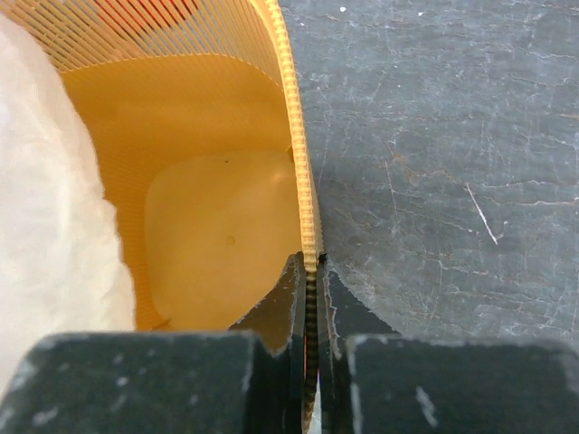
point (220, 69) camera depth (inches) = 9.7
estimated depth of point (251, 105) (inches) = 10.6
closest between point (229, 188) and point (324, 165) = point (229, 188)
